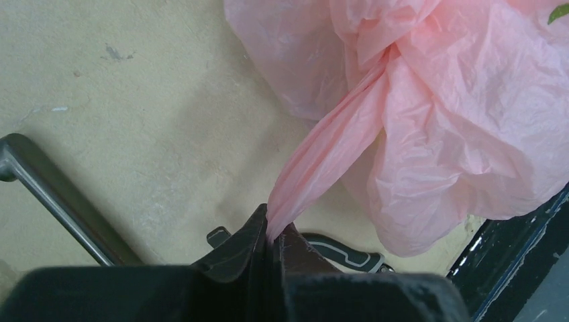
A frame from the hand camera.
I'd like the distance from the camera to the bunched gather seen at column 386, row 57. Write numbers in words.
thirteen centimetres
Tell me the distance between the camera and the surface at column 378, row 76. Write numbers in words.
twelve centimetres
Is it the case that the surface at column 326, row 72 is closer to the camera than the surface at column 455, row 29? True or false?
false
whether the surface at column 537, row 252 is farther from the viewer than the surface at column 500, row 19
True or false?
true
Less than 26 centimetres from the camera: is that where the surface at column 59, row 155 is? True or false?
true
